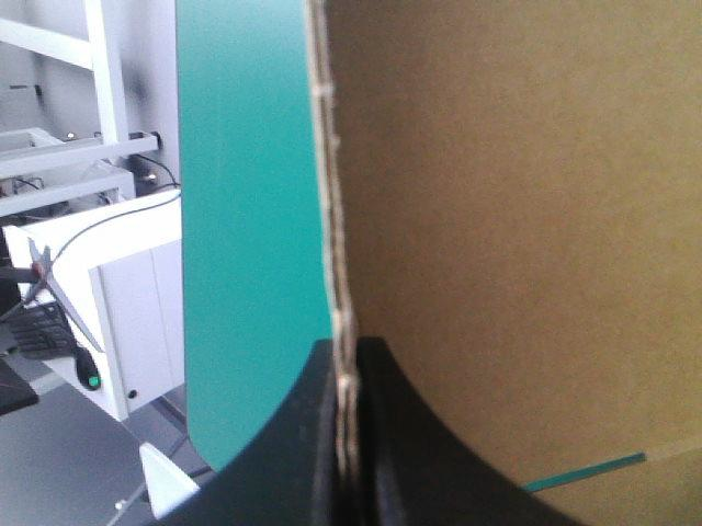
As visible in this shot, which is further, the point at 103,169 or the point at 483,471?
the point at 103,169

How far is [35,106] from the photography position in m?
2.40

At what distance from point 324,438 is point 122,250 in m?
1.31

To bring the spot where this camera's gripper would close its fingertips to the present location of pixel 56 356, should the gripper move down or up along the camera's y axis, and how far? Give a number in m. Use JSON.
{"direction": "down", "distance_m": 0.280}

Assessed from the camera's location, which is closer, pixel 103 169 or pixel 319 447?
pixel 319 447

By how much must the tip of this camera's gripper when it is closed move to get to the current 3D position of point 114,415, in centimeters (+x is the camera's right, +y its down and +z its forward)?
(-56.1, 40.4, 120.1)

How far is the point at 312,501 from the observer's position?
0.06 metres

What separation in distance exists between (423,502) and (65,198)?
77.64 inches

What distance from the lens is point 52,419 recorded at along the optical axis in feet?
8.10

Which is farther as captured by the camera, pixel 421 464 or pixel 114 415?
pixel 114 415

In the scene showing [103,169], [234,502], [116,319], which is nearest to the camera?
[234,502]

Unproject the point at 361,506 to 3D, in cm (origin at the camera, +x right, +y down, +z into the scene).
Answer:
(0.3, 4.8, 9.7)

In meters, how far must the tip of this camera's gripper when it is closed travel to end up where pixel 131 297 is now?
1.28

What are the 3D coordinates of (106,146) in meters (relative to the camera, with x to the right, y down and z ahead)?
(-0.820, -0.308, 1.871)

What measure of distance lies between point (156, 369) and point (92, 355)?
15.5cm

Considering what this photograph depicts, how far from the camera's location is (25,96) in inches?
93.07

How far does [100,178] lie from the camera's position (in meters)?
1.90

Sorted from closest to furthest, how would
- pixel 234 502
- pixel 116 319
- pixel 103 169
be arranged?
pixel 234 502 < pixel 116 319 < pixel 103 169

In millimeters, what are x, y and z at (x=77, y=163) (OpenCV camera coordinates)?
(-924, -249, 1878)

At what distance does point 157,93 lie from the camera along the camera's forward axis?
5.907 feet

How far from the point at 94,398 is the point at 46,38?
4.497 ft

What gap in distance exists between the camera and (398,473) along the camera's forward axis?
0.07 metres

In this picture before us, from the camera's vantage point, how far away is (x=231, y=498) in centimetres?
6.3

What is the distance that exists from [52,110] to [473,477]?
260.7cm

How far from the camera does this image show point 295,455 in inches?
2.89

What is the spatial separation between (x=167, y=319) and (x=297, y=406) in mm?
1376

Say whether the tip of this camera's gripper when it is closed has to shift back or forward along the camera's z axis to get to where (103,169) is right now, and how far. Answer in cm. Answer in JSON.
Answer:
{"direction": "forward", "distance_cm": 183.0}
